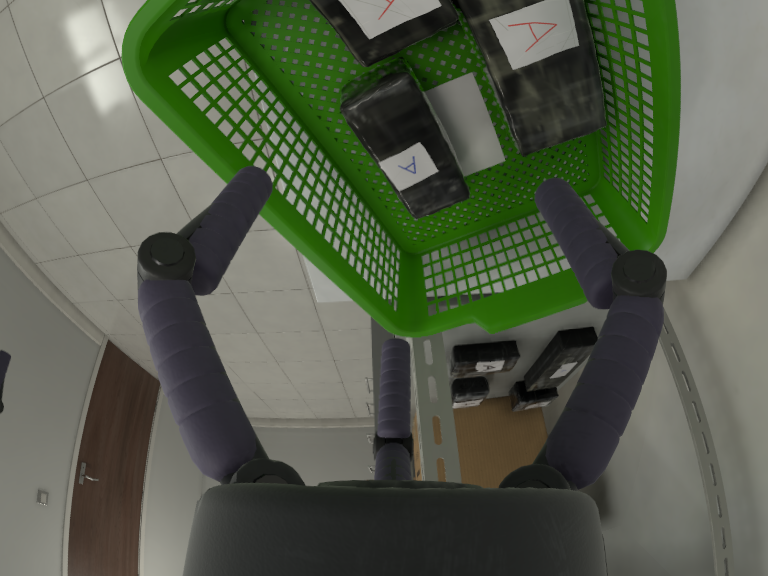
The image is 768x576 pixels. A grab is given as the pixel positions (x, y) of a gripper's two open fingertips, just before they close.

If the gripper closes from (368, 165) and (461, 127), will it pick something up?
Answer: Yes

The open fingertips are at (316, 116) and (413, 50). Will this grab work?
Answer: No

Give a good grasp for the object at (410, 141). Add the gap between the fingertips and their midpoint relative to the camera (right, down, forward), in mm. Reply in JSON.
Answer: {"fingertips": [[365, 156], [452, 116]], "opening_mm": 72, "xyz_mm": [18, -112, 241]}

